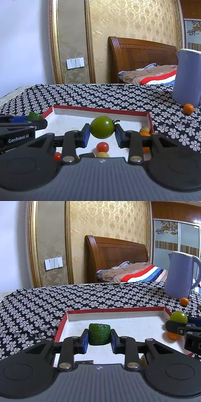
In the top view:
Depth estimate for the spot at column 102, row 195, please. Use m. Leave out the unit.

0.034

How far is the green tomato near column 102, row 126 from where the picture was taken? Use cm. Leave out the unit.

13.1

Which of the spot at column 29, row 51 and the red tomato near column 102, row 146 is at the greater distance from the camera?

spot at column 29, row 51

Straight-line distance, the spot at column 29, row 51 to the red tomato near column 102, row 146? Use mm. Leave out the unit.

1061

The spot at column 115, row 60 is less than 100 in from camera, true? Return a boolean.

True

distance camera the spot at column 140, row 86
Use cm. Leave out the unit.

59.9

